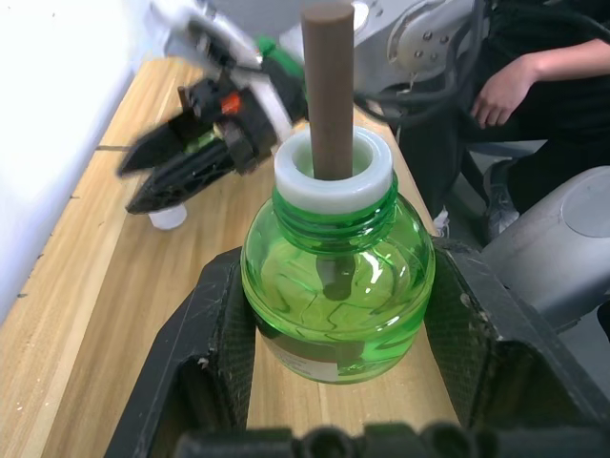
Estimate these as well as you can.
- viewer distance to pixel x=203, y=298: 7.1cm.
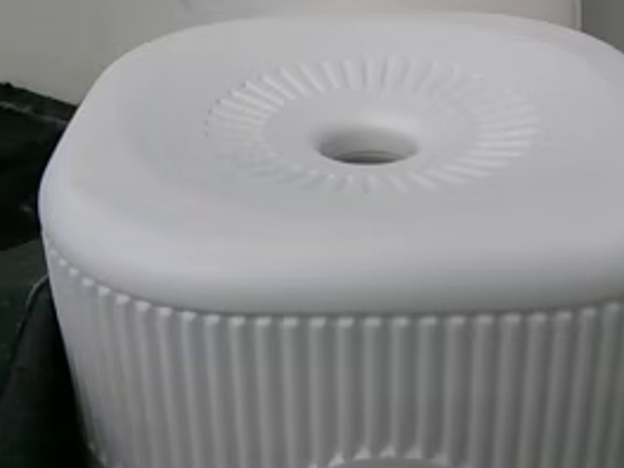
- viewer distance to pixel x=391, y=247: 6.4cm.
